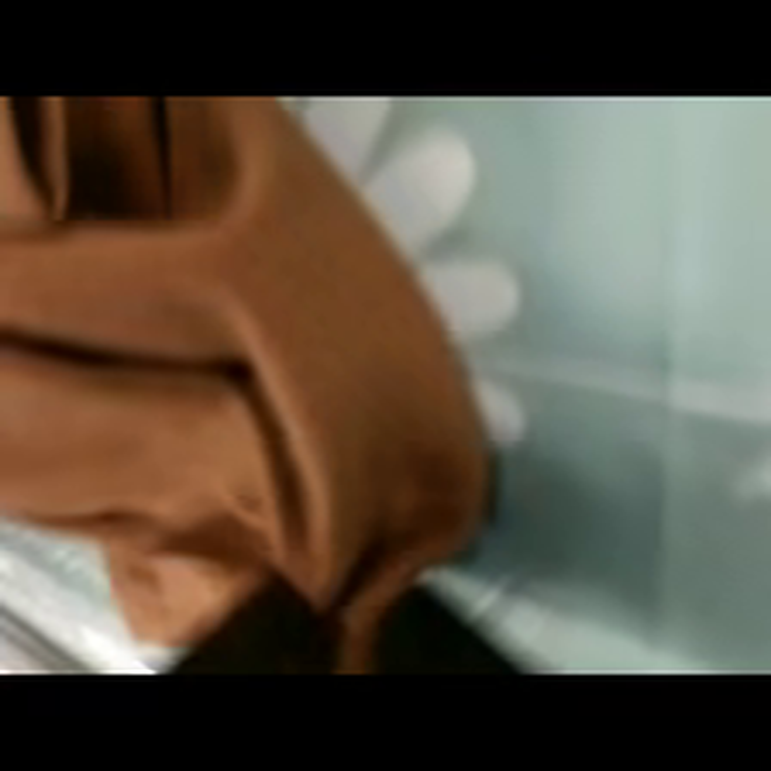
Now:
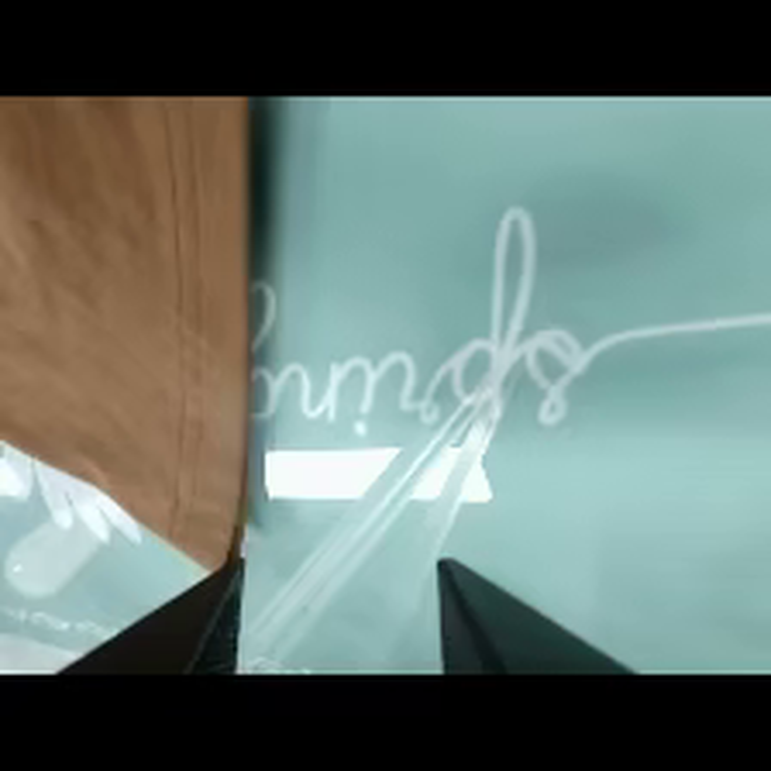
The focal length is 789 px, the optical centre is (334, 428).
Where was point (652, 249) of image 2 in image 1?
out of view
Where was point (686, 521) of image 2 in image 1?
out of view
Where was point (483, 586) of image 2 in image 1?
on the gripper
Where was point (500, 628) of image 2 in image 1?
on the gripper
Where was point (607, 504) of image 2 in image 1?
out of view
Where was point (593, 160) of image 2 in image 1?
out of view
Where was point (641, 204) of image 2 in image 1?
out of view
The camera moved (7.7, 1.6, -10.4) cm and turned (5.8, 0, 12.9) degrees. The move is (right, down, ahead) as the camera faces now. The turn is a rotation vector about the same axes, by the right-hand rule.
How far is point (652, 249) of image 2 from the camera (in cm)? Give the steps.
In image 1: out of view, so can't triangulate
Depth ~ 14.3 cm
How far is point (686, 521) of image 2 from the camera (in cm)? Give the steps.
In image 1: out of view, so can't triangulate
Depth ~ 17.1 cm
